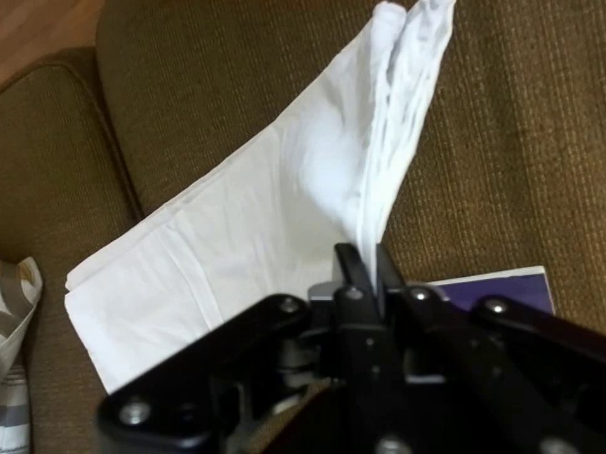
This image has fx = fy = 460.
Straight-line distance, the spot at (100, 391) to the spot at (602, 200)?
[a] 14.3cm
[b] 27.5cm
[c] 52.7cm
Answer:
[c] 52.7cm
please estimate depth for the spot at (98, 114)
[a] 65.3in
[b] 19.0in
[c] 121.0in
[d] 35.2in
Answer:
[b] 19.0in
